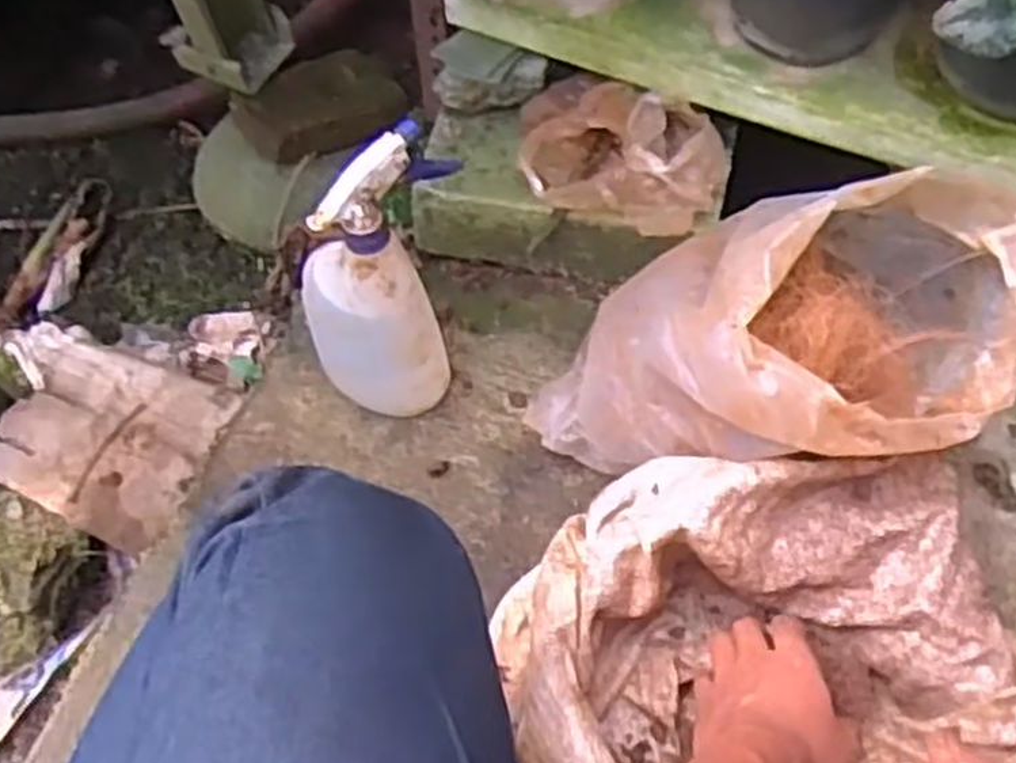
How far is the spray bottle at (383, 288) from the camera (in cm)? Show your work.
Edge pixels: (402, 117), (394, 417)
Actual span ≈ 21.9 cm
Span in pixels = sqrt((402 - 394)^2 + (417 - 117)^2) = 300 px
Focal length ≈ 1030 px
Depth = focal length * actual span / span in pixels = 1030 * 21.9 / 300 = 75.2 cm
